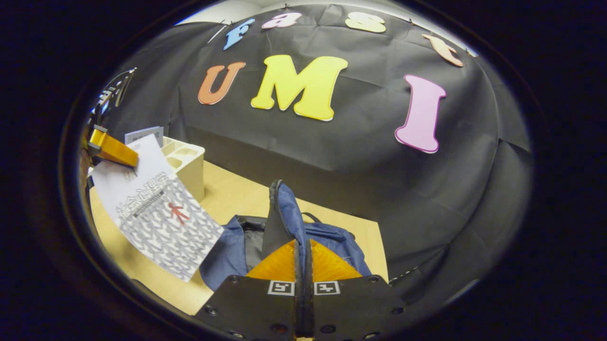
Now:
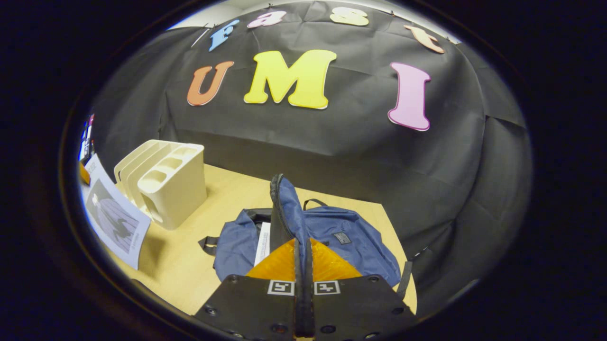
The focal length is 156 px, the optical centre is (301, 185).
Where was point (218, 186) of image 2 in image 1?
[217, 188]
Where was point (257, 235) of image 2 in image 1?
[244, 243]
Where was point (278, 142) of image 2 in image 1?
[280, 150]
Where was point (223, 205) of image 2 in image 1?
[219, 207]
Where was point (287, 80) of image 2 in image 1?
[295, 87]
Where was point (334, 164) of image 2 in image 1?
[333, 179]
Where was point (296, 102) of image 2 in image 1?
[301, 111]
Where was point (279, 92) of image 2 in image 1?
[286, 99]
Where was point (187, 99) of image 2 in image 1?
[197, 97]
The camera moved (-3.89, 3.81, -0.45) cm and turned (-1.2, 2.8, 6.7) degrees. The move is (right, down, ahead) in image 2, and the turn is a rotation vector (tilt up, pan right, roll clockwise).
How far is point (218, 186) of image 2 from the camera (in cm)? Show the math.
Same point in image 1: (217, 188)
Lens distortion: too large to triangulate
Estimated depth ≈ 54.0 cm
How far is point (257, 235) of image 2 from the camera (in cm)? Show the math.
Same point in image 1: (244, 243)
Lens distortion: too large to triangulate
Estimated depth ≈ 33.3 cm
